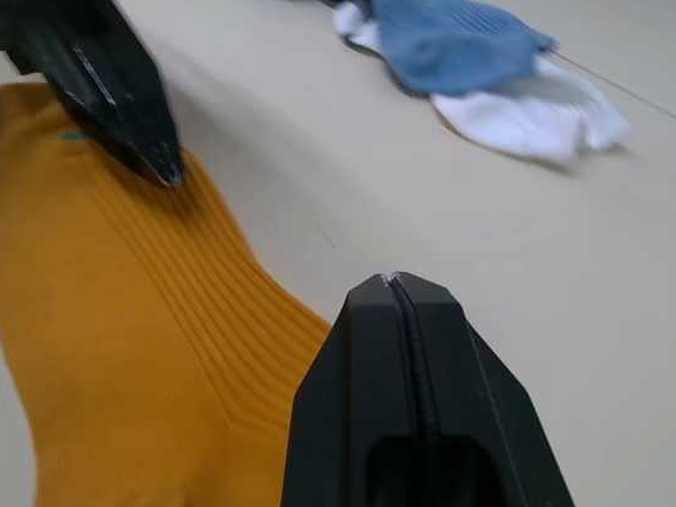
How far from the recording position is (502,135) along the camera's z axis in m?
0.232

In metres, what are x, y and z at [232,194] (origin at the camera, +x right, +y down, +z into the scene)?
(-0.043, -0.024, 0.198)

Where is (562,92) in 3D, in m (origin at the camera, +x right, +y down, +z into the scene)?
(0.118, -0.084, 0.246)

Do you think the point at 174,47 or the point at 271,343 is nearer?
the point at 271,343

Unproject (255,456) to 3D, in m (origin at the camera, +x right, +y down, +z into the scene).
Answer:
(-0.021, 0.053, 0.127)

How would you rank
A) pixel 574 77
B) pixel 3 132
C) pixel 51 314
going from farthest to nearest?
1. pixel 574 77
2. pixel 3 132
3. pixel 51 314

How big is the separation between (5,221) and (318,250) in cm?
11.0

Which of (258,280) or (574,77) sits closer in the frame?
(258,280)

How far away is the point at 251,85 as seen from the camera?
0.823 ft

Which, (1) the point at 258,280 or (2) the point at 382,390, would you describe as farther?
(1) the point at 258,280

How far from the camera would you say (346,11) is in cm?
29.9

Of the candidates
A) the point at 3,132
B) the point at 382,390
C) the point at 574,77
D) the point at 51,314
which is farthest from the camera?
the point at 574,77

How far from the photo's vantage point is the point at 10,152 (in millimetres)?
189

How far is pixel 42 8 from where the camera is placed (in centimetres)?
15.7

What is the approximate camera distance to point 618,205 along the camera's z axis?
212mm

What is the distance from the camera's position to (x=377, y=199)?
0.664 ft

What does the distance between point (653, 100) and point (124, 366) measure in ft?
1.010

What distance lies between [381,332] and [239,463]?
7.6 centimetres

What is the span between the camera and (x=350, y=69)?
26.9 centimetres

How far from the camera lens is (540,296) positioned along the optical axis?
0.575ft

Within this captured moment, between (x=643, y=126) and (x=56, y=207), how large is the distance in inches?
11.27

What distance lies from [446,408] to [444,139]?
19.3 centimetres

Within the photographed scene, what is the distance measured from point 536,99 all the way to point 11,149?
24.2cm
